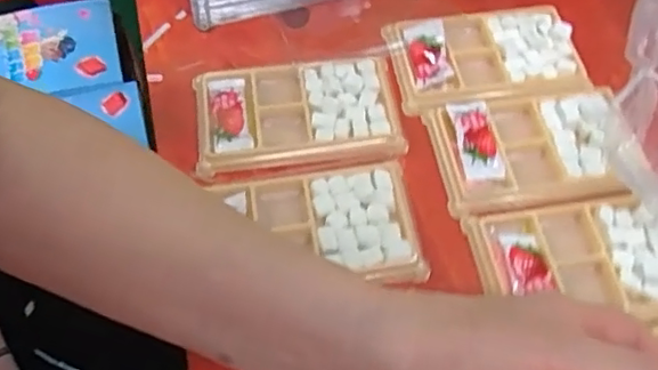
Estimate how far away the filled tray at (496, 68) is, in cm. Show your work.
Opposite edges: (393, 72), (572, 39)
Physical size ≈ 13.1 cm
Size in pixels = √((572 - 393)² + (72 - 39)²) = 182 px
Focal length ≈ 660 px
Depth = focal length · physical size / size in pixels = 660 · 13.1 / 182 = 47.5 cm
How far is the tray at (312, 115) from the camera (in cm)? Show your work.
Opposite edges: (196, 128), (395, 103)
Physical size ≈ 13.5 cm
Size in pixels = √((395 - 196)² + (128 - 103)²) = 201 px
Depth = focal length · physical size / size in pixels = 660 · 13.5 / 201 = 44.3 cm
